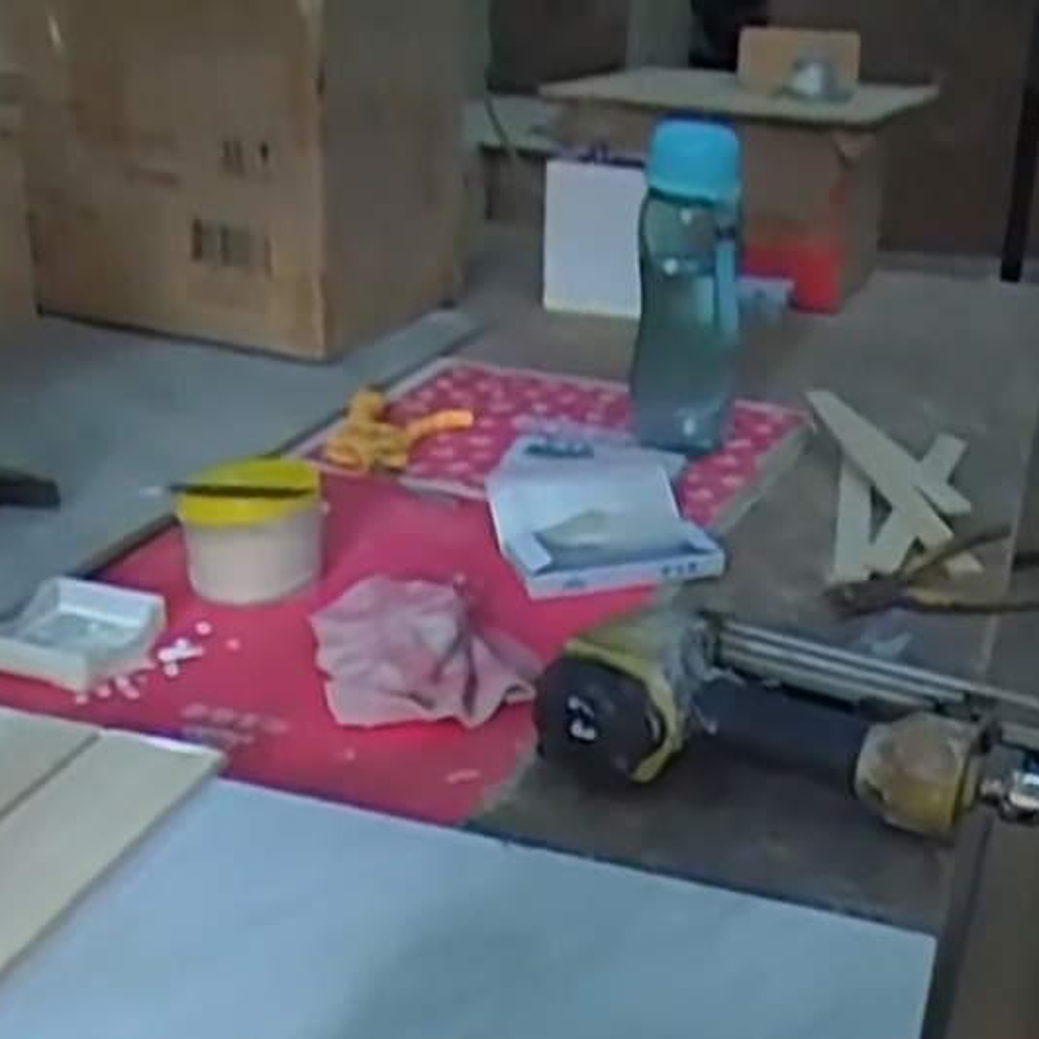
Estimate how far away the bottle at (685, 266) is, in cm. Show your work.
Edge pixels: (698, 121), (679, 453)
Actual size ≈ 24.9 cm
Size in the image = sqrt((698 - 679)^2 + (453 - 121)^2) = 333 px
Focal length ≈ 1470 px
Distance from the camera = focal length * actual size / size in the image = 1470 * 24.9 / 333 = 109.9 cm
